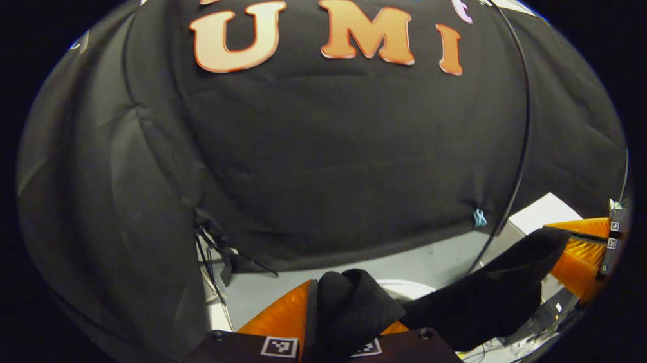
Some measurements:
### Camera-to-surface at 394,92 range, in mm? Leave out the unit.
641

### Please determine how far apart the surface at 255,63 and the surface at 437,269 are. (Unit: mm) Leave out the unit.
1441

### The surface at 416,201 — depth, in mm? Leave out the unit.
960

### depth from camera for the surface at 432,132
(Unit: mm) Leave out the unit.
750

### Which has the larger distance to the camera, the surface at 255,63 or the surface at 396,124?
surface at 396,124

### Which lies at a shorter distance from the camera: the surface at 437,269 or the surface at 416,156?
surface at 416,156

